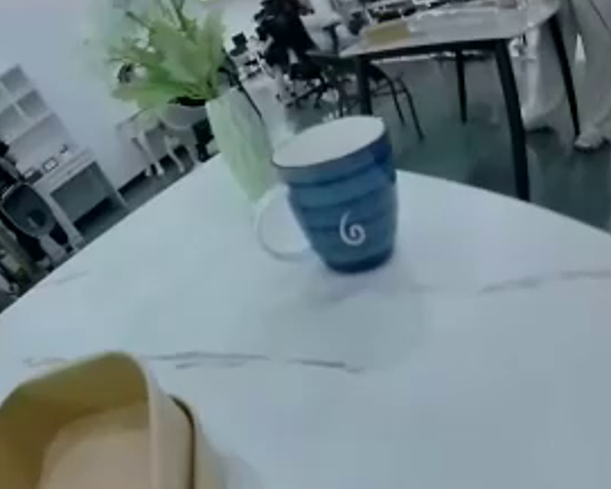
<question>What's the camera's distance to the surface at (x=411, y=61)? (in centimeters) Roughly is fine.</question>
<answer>333 centimeters</answer>
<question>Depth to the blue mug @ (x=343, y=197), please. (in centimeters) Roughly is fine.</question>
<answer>22 centimeters</answer>
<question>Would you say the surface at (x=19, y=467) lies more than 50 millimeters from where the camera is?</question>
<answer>Yep</answer>
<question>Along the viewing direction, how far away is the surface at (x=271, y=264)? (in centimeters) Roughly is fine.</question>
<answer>31 centimeters</answer>
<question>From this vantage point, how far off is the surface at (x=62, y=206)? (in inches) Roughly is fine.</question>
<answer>120 inches</answer>
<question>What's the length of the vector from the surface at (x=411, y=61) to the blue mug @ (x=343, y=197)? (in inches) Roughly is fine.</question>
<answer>145 inches</answer>
